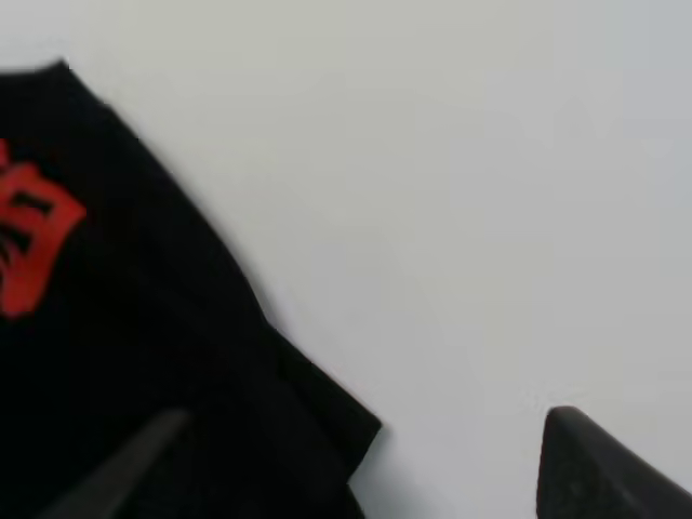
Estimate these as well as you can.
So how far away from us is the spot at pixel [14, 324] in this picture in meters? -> Seen from the camera, the spot at pixel [14, 324] lies at a depth of 0.202 m.
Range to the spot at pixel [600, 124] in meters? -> The range from the camera to the spot at pixel [600, 124] is 0.239 m.
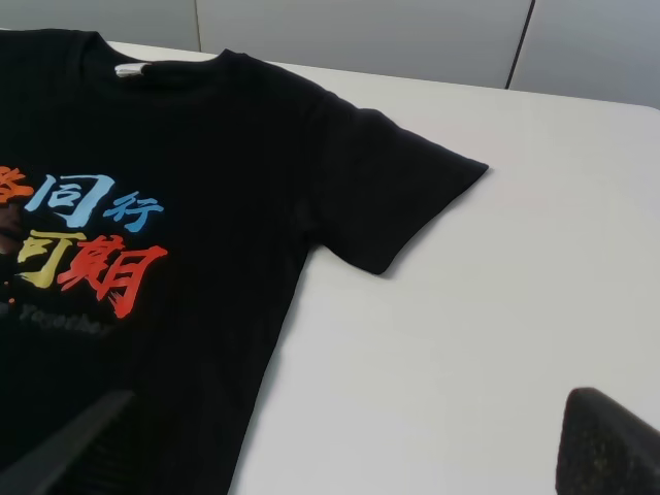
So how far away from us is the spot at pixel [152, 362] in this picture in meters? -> Seen from the camera, the spot at pixel [152, 362] lies at a depth of 0.411 m.
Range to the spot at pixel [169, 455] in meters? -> The range from the camera to the spot at pixel [169, 455] is 0.371 m.
